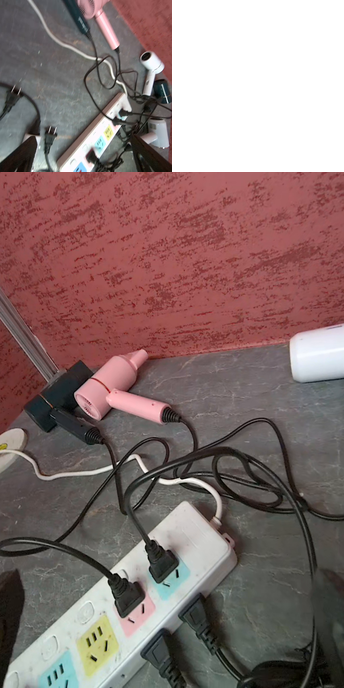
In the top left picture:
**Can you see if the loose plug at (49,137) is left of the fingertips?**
yes

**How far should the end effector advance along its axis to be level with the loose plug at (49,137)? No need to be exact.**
3 inches

